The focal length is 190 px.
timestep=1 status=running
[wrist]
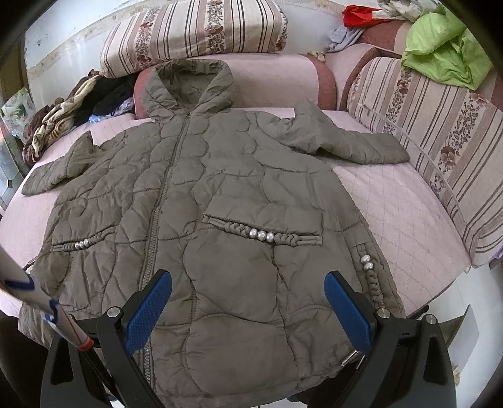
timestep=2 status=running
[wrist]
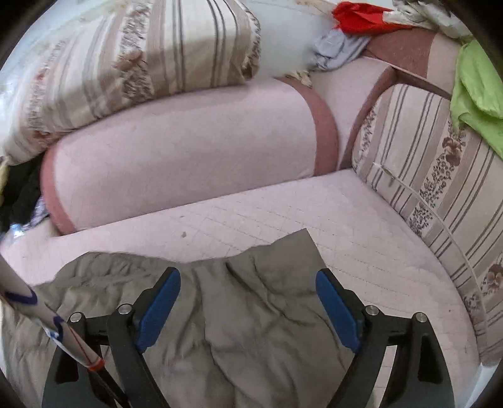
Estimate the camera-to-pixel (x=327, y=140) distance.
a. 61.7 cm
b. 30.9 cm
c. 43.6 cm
c. 43.6 cm
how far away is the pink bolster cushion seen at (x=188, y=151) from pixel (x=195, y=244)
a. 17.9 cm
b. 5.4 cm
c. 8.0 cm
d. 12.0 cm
a. 17.9 cm
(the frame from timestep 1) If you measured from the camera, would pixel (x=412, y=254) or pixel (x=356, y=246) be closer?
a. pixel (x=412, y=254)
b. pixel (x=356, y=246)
b. pixel (x=356, y=246)
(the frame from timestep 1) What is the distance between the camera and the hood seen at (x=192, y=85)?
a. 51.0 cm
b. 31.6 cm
a. 51.0 cm
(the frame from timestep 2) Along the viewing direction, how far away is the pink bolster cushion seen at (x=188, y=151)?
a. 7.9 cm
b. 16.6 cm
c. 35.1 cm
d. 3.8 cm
c. 35.1 cm
